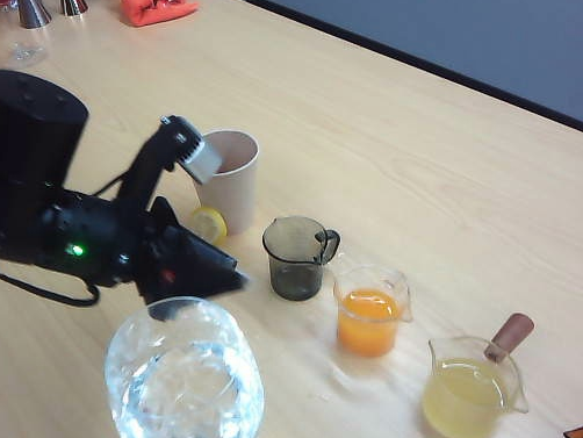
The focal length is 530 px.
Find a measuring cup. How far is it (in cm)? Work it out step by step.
Position in the image: (299, 245)
Opposite edges: (278, 292), (309, 219)
Size in pixels = √((309 - 278)² + (292 - 219)²) = 79 px
Physical size ≈ 7.6 cm
Distance from the camera = focal length · physical size / size in pixels = 530 · 7.6 / 79 = 51.0 cm
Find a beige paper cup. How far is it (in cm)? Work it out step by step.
Position in the image: (227, 193)
Opposite edges: (223, 217), (230, 129)
Size in pixels = √((230 - 223)² + (217 - 129)²) = 88 px
Physical size ≈ 9.0 cm
Distance from the camera = focal length · physical size / size in pixels = 530 · 9.0 / 88 = 54.2 cm
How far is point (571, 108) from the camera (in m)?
1.71
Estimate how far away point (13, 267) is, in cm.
56.6
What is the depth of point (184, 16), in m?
0.95
